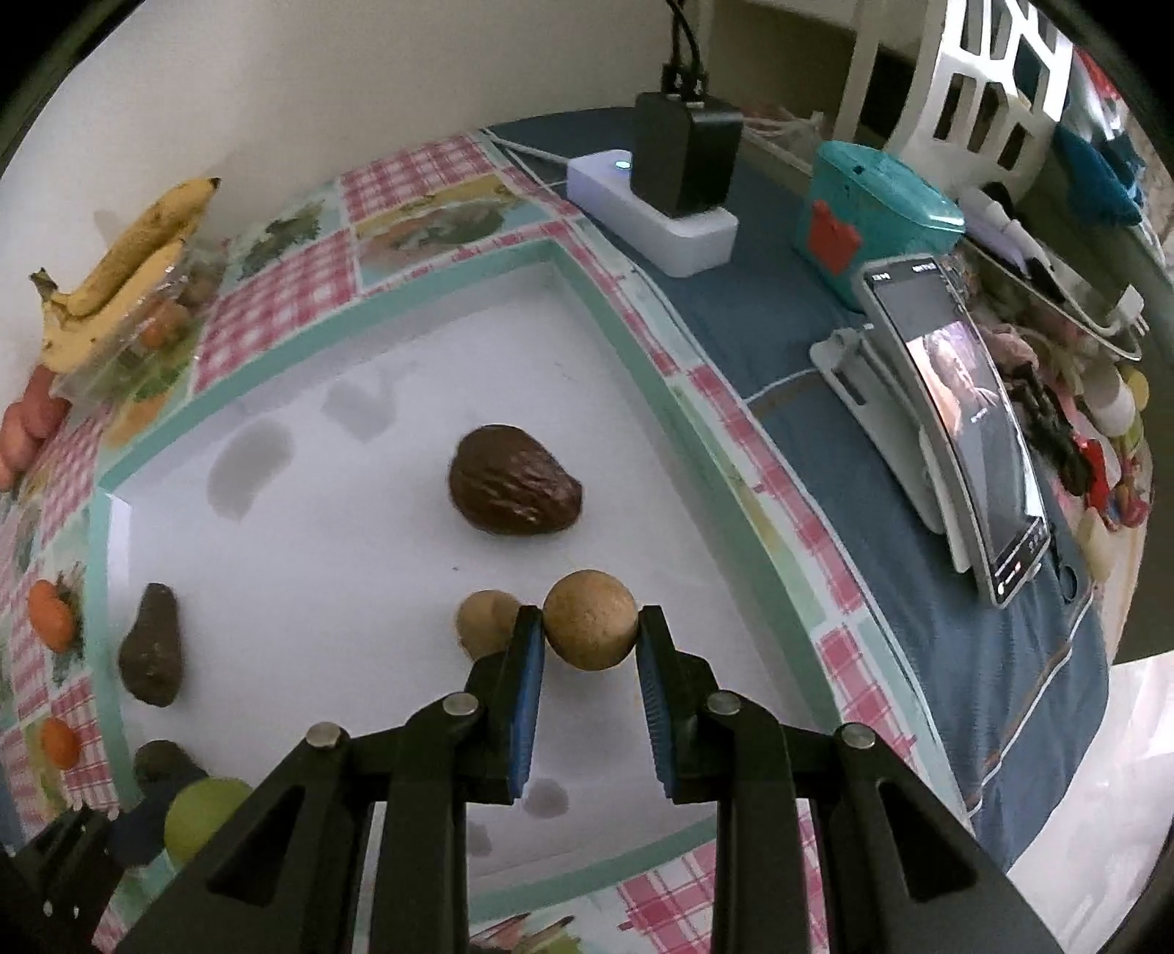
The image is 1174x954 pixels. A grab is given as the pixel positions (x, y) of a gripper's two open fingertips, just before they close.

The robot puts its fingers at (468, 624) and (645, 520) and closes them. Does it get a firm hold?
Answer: No

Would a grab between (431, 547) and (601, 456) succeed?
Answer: Yes

